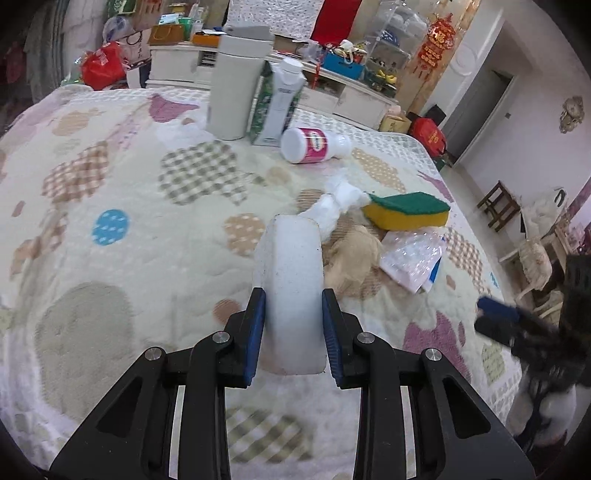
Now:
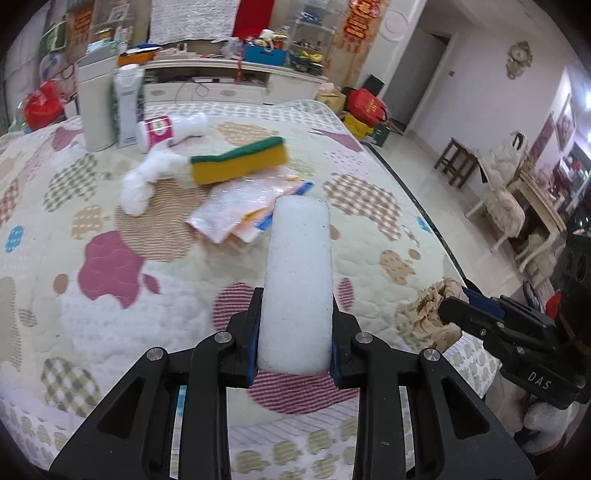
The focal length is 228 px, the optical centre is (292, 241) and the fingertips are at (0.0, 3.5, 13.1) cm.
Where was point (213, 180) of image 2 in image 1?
[394, 227]
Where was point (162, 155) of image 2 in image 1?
[352, 188]
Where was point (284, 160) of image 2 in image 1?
[443, 223]
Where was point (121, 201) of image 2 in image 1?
[320, 229]
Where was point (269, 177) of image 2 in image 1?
[430, 234]
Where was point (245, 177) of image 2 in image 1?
[415, 231]
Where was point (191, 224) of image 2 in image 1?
[382, 267]
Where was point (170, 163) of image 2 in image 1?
[358, 198]
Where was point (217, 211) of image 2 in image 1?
[404, 261]
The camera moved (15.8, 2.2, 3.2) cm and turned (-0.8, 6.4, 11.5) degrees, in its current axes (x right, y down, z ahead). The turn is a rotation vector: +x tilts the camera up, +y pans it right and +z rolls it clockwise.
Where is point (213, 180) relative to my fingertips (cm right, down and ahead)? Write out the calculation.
Match in image 1: (394, 227)
Lens distortion: too large to triangulate
Depth ~ 20.6 cm
Right of the camera ~ -7.6 cm
Down from the camera ~ -6.0 cm
From the fingertips = (right, down, depth) - fingertips = (-7.6, -6.0, 20.6) - (0.0, 3.5, 13.1) = (-7.6, -9.5, 7.5) cm
If I closed now, would that point be between the fingertips? no
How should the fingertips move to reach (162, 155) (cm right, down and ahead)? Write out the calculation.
Match in image 1: (352, 188)
Lens distortion: too large to triangulate
Depth ~ 19.7 cm
Right of the camera ~ -13.5 cm
Down from the camera ~ -9.0 cm
From the fingertips = (right, down, depth) - fingertips = (-13.5, -9.0, 19.7) - (0.0, 3.5, 13.1) = (-13.5, -12.5, 6.6) cm
If I closed now, would that point be between the fingertips? no
